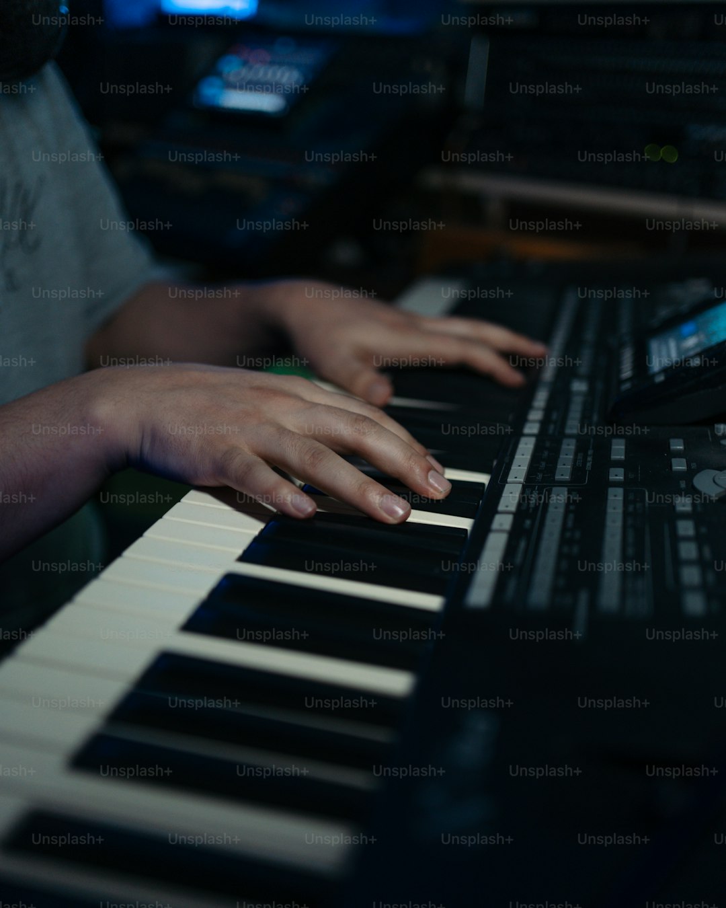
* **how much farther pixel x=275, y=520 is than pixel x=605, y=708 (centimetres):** 9.8
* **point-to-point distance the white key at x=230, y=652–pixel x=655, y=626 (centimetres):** 13.5
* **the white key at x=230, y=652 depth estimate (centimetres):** 40.1
